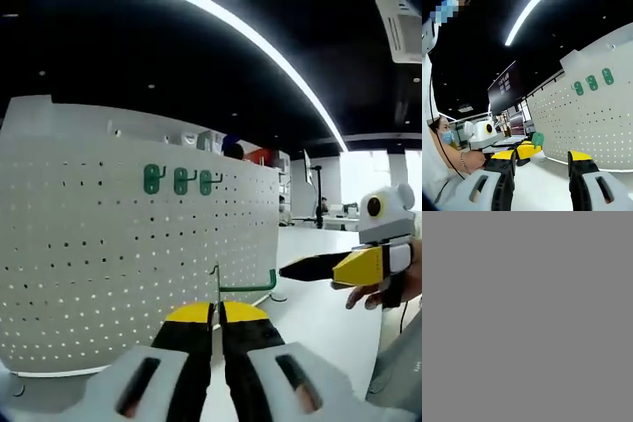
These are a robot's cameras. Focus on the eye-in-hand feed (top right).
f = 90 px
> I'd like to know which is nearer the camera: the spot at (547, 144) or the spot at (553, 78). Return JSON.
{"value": "spot at (547, 144)"}
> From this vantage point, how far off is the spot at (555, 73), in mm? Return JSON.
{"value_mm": 3634}
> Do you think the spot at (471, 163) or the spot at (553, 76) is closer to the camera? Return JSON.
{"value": "spot at (471, 163)"}
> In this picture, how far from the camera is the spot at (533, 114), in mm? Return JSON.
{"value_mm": 523}
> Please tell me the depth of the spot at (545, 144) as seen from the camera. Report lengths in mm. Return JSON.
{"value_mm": 478}
